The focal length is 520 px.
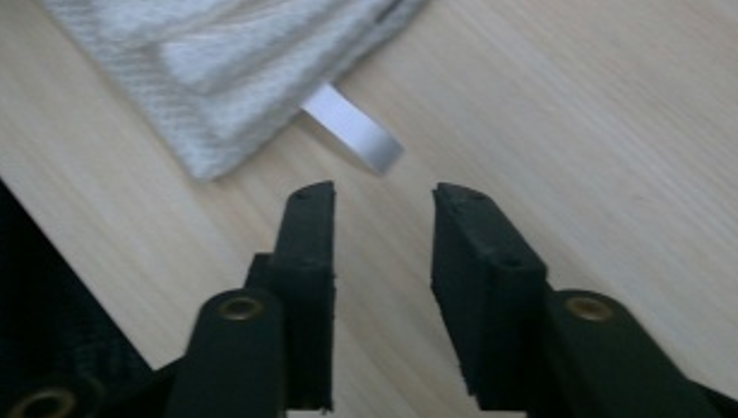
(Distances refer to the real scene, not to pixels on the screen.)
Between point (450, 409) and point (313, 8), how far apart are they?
11.7 centimetres

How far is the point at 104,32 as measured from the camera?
0.153 m

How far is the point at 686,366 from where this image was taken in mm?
142

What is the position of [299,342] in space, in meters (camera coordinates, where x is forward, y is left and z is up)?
(0.078, 0.010, -0.020)

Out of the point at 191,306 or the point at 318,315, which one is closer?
the point at 318,315

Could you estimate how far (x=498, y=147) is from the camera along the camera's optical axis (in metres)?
0.151

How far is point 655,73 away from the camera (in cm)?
15.2

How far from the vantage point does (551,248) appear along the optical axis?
0.482 ft

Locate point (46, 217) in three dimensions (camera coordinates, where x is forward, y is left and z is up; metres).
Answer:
(0.154, 0.098, -0.003)

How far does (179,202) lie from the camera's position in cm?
15.3

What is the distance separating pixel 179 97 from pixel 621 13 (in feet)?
0.441

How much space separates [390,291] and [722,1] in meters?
0.128

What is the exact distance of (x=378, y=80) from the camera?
0.509 ft

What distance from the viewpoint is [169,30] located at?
14.8 cm

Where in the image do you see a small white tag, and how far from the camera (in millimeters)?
(349, 128), 151 millimeters
